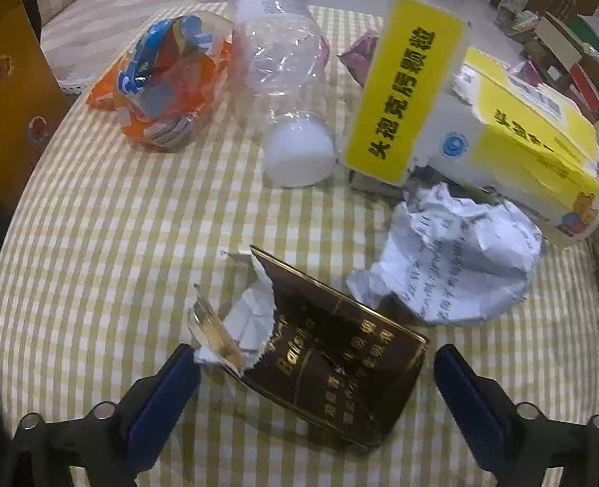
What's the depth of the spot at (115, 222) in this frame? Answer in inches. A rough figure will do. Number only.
5
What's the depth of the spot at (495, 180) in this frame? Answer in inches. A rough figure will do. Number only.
4
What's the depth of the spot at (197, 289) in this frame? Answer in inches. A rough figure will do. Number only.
4
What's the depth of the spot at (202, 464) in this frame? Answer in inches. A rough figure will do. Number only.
3
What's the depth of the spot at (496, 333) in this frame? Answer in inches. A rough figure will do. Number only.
5
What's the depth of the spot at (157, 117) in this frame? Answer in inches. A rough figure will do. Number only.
5
